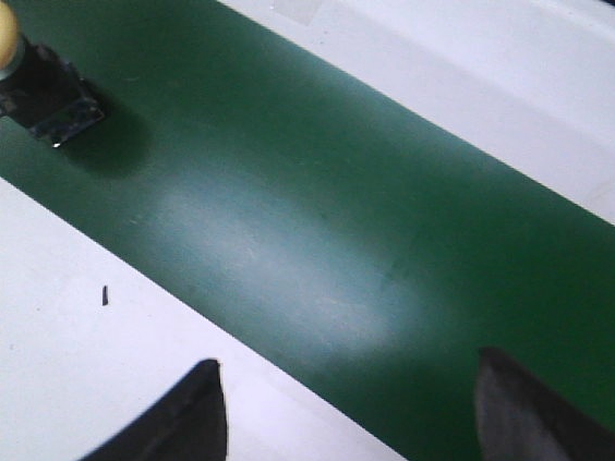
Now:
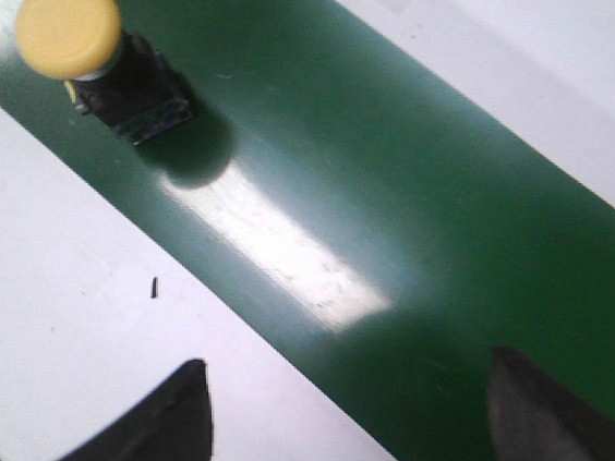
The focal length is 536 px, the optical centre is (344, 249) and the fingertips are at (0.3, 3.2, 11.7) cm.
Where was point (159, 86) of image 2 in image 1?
[65, 85]
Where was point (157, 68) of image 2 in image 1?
[63, 71]
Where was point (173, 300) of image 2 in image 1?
[124, 304]
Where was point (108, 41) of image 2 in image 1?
[7, 44]
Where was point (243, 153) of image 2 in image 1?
[160, 148]
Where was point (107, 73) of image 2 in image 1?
[10, 75]
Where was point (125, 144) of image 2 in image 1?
[45, 146]
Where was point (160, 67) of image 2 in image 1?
[66, 70]
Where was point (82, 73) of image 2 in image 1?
out of view
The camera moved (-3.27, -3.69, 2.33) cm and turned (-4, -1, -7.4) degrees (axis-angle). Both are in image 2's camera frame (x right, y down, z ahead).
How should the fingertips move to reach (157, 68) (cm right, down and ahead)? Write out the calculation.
In image 1: (63, 71)
Lens distortion: small
Corrected for the turn = (63, 71) rotated by (4, 1, 7.4) degrees = (95, -5)
Shift in y = -5 - 68 = -73 px
Pixels from centre = -5 - 249 = -254 px
Depth = (focal length * move down - pixels from centre * move ahead) / shift = (536 * (-3.69) - (-254) * 2.33) / (-73) = (-1977.84 - (-591.82)) / (-73) = -1386.02 / (-73) = 19.0 cm
Right of the camera = (x - centre x) * depth / focal length = (157 - 344) * 19.0 / 536 = -6.6 cm
Down from the camera = (y - centre y) * depth / focal length = (68 - 249) * 19.0 / 536 = -6.4 cm
From the fingertips = (right, down, depth) - fingertips = (-6.6, -6.4, 19.0) - (0.3, 3.2, 11.7) = (-6.9, -9.6, 7.3) cm
If I closed now, would that point be between the fingertips? no
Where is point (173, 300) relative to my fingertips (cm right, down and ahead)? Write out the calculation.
In image 1: (124, 304)
Lens distortion: small
Corrected for the turn = (124, 304) rotated by (4, 1, 7.4) degrees = (133, 238)
Shift in y = 238 - 300 = -62 px
Pixels from centre = 238 - 249 = -11 px
Depth = (focal length * move down - pixels from centre * move ahead) / shift = (536 * (-3.69) - (-11) * 2.33) / (-62) = (-1977.84 - (-25.63)) / (-62) = -1952.21 / (-62) = 31.5 cm
Right of the camera = (x - centre x) * depth / focal length = (173 - 344) * 31.5 / 536 = -10.0 cm
Down from the camera = (y - centre y) * depth / focal length = (300 - 249) * 31.5 / 536 = 3.0 cm
From the fingertips = (right, down, depth) - fingertips = (-10.0, 3.0, 31.5) - (0.3, 3.2, 11.7) = (-10.3, -0.2, 19.8) cm
If I closed now, would that point be between the fingertips? no
